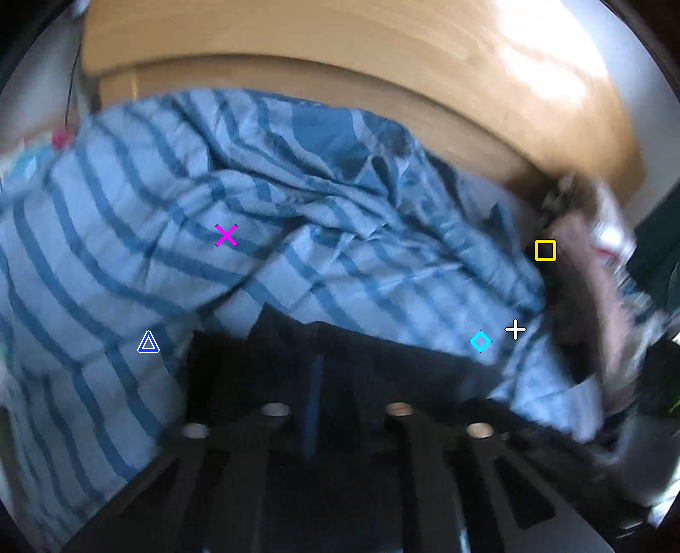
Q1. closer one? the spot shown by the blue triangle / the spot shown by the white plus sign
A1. the spot shown by the blue triangle

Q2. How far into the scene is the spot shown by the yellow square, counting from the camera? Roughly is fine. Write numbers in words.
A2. three hundred one millimetres

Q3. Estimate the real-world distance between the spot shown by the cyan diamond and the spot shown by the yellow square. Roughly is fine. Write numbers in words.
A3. one hundred ninety-two millimetres

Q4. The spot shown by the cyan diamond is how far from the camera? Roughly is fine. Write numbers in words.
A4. two hundred seventy-two millimetres

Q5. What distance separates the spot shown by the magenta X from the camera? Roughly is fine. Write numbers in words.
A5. two hundred eleven millimetres

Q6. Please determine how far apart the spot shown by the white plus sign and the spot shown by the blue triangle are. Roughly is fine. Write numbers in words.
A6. four hundred twelve millimetres

